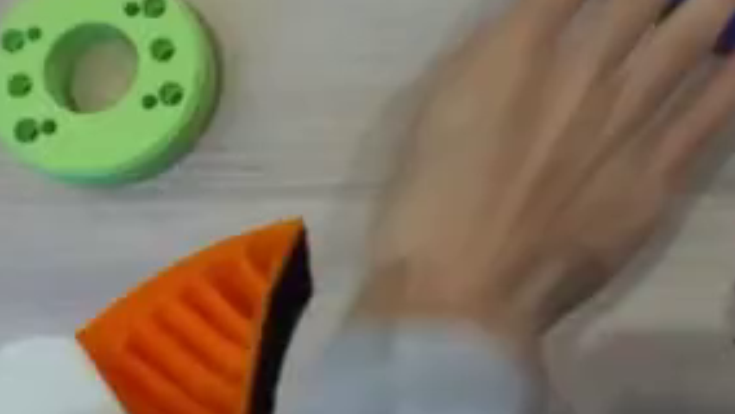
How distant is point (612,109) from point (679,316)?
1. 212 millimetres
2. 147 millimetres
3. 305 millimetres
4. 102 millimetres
2
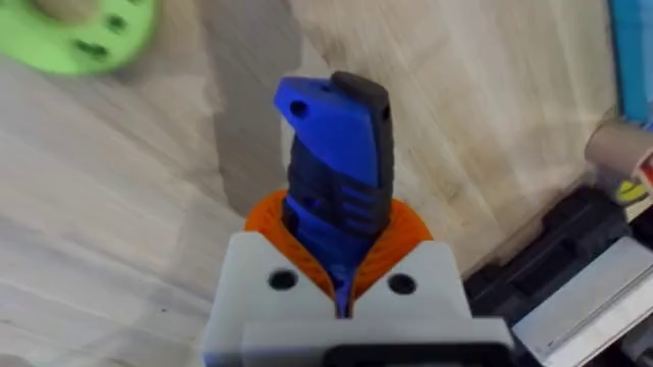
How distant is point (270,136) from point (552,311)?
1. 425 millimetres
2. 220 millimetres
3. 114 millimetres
1
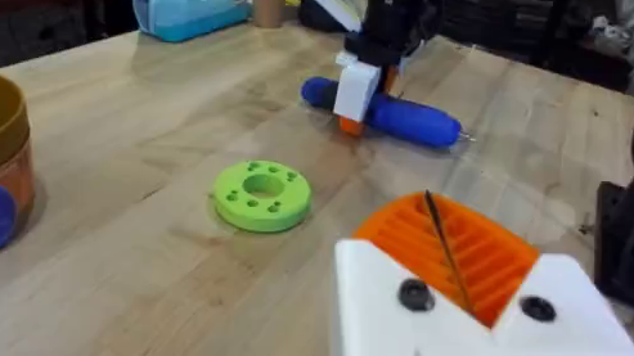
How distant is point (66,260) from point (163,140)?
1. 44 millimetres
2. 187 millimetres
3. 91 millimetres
2
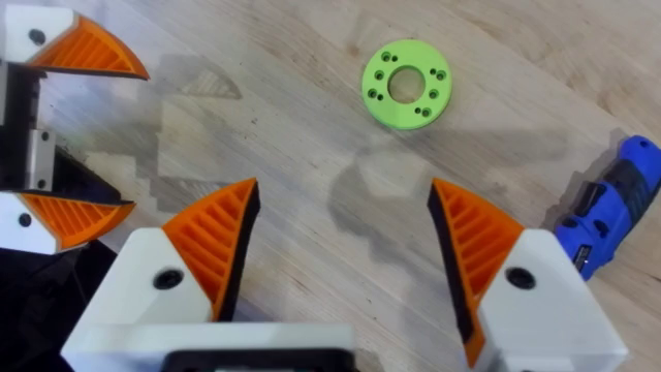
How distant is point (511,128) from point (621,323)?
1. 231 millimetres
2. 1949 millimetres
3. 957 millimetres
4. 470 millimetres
1
